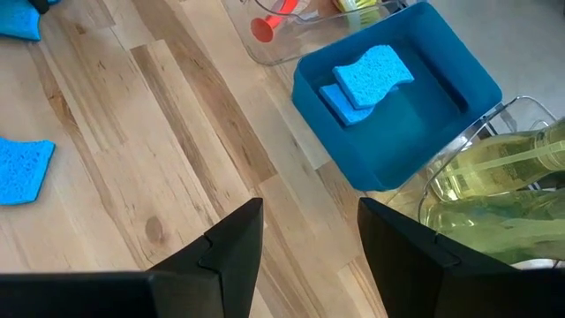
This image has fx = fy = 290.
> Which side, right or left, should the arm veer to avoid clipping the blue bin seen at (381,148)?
left
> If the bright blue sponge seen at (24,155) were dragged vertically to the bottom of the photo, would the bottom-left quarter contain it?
yes
